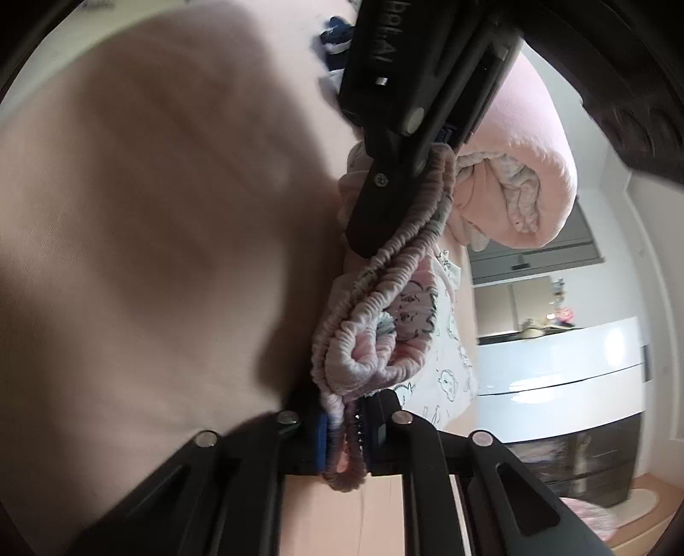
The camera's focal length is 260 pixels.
In this picture, how far from the camera is the spot at pixel <236, 220> in cm? Roughly is fine. Write numbers in words.
eight centimetres
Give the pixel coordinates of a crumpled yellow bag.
not in view
Does this frame include the rolled pink blanket?
yes
Give the pixel coordinates of the bunched waistband.
<385, 333>
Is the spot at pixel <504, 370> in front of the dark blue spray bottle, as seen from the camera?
can't see any dark blue spray bottle
